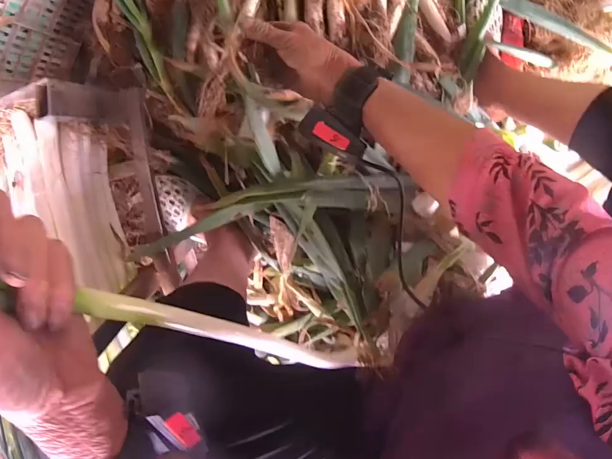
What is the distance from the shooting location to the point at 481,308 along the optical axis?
412mm

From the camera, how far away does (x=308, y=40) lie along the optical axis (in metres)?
0.350

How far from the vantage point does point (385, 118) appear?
0.338 metres

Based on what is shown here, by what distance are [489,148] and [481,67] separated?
0.317 m

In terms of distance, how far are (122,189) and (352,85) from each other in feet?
1.730

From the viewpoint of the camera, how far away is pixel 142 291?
0.462 metres

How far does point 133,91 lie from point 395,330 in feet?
1.677

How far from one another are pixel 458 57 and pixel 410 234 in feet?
0.946

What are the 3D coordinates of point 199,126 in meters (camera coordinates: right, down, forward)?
(-0.175, -0.163, 0.588)

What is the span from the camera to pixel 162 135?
64.8cm

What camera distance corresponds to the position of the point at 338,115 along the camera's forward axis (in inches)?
14.39

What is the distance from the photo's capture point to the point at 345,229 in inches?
23.10

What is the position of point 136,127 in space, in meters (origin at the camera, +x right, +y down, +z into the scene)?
(-0.232, -0.132, 0.468)

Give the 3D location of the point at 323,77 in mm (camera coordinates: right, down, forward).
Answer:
(15, -153, 365)

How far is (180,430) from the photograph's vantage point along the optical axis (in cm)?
20.6

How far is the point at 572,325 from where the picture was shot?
0.202 m

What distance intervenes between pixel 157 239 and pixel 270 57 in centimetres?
27.8
